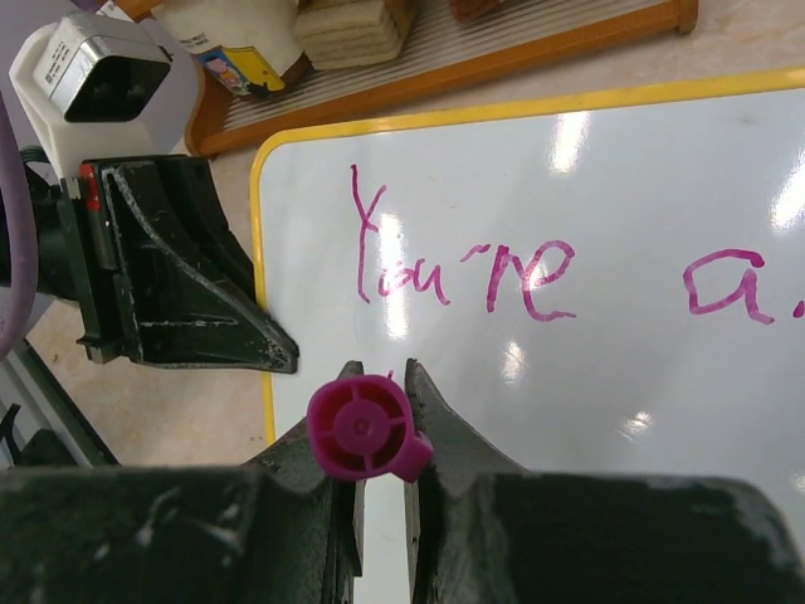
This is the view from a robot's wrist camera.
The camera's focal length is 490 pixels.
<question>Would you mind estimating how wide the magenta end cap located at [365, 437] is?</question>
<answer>~1.6 centimetres</answer>
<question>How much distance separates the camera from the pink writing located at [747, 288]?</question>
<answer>~14.5 centimetres</answer>
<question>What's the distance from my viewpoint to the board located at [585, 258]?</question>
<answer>~16.7 centimetres</answer>
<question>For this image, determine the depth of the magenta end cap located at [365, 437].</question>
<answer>~7.7 centimetres</answer>
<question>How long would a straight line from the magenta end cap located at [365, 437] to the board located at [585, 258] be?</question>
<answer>~11.9 centimetres</answer>
